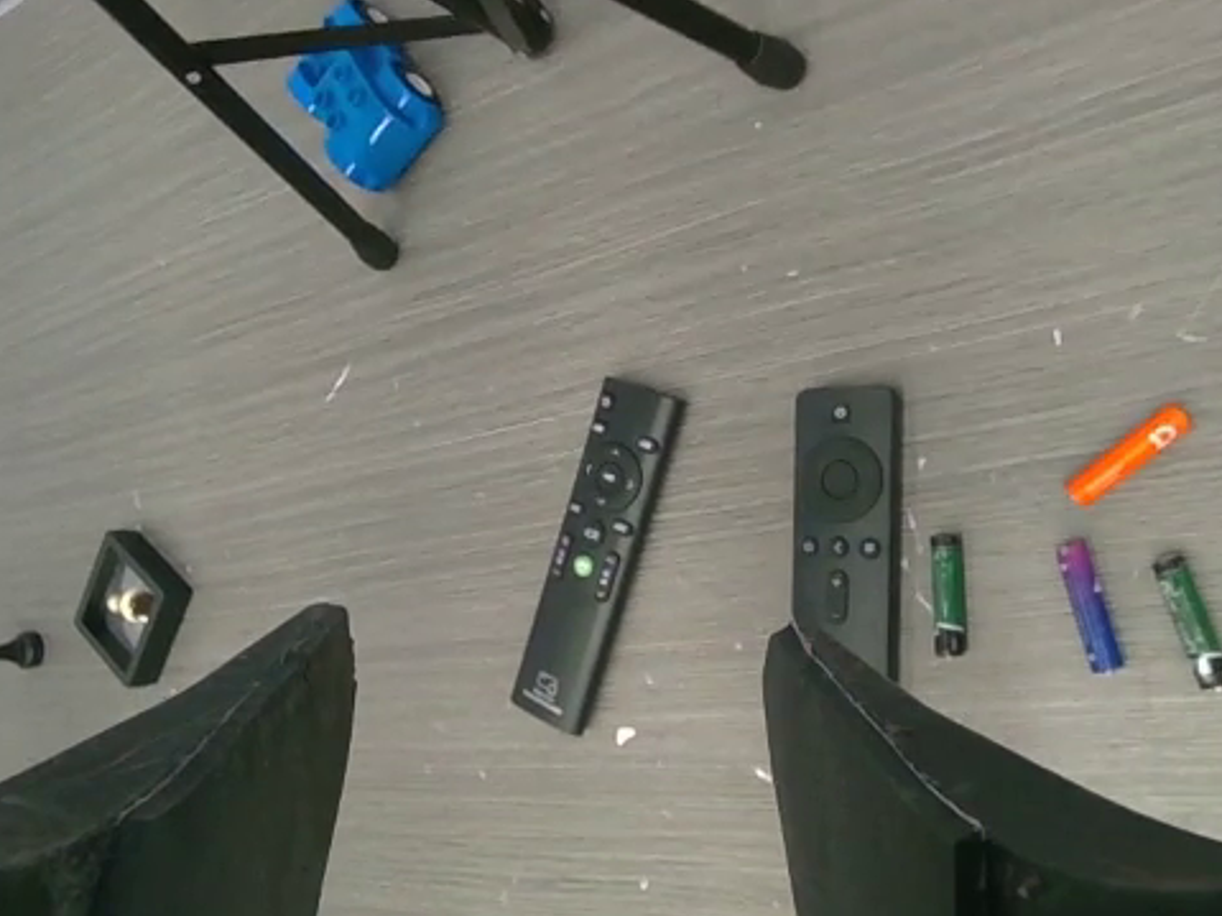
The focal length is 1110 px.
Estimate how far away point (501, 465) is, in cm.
51.8
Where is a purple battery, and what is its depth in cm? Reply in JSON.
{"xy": [1072, 557], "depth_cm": 37.1}
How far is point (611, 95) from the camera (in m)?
0.49
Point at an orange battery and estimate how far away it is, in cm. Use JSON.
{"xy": [1164, 429], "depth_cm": 35.3}
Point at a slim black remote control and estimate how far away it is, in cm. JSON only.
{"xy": [639, 417], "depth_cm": 45.9}
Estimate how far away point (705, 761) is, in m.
0.45
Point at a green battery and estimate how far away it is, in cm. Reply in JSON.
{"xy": [1172, 570], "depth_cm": 35.2}
